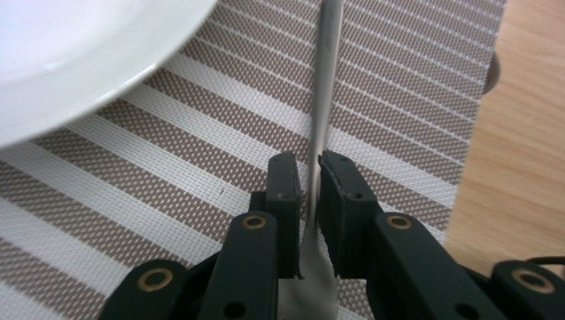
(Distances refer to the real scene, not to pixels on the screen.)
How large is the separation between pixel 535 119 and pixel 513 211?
0.06m

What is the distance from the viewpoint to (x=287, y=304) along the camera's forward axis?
0.297ft

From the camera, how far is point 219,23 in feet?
0.49

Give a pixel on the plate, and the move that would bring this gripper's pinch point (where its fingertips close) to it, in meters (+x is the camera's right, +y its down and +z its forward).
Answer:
(65, 54), offset (-0.104, -0.053, 0.014)

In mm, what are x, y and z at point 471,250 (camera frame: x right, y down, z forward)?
(81, 39, 123)

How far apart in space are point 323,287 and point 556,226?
118mm

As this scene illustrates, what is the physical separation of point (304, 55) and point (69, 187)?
0.394 ft

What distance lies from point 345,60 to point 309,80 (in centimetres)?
2.4

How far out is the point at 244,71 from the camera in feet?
0.46

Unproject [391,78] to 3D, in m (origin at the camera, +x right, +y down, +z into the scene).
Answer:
(0.056, -0.042, 0.148)

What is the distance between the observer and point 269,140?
0.13 metres

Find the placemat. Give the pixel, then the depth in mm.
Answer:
(165, 166), 121 mm

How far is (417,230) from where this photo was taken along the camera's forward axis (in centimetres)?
6.6

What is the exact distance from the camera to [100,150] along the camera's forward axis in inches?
4.75

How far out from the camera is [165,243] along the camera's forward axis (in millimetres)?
111

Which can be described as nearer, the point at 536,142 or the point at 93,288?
the point at 93,288

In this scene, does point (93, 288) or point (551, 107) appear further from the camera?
point (551, 107)

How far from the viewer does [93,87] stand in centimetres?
9.3

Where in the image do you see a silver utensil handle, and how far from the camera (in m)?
[324, 100], 0.136 m
